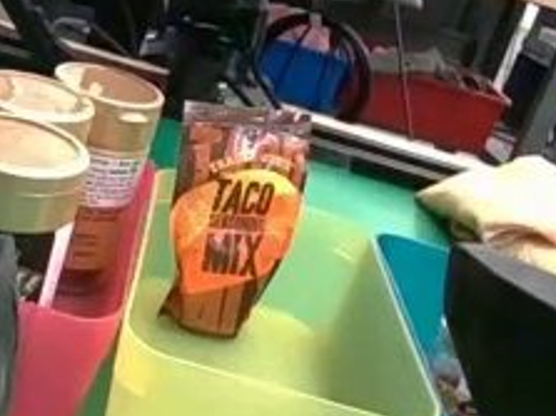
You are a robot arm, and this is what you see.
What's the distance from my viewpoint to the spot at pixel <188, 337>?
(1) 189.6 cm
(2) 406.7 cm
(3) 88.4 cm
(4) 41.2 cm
(4) 41.2 cm
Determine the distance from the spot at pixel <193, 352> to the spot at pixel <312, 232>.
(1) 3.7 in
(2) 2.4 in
(1) 3.7 in
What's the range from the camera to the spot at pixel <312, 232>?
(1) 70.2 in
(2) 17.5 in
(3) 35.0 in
(2) 17.5 in
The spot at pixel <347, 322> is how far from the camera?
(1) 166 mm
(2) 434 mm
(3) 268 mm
(2) 434 mm
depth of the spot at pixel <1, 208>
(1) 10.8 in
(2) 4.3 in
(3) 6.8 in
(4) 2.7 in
(1) 10.8 in
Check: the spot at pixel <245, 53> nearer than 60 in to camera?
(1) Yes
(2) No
(1) Yes
